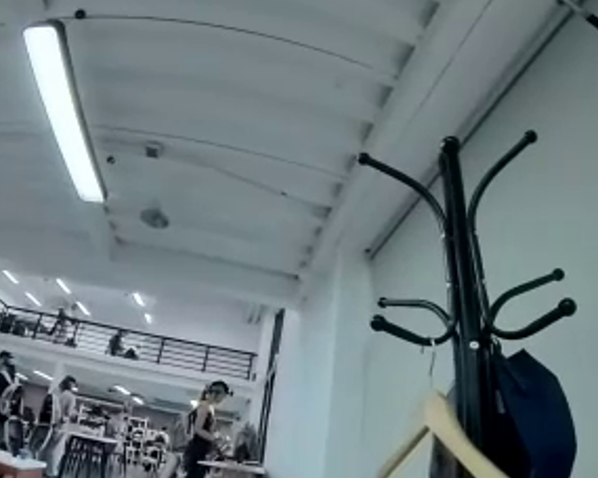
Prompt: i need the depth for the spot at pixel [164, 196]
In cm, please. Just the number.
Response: 251.1

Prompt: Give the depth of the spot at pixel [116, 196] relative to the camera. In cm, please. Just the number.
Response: 253.1

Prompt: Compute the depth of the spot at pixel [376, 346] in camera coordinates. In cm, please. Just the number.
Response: 172.4

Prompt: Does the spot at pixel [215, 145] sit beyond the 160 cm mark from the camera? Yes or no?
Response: Yes

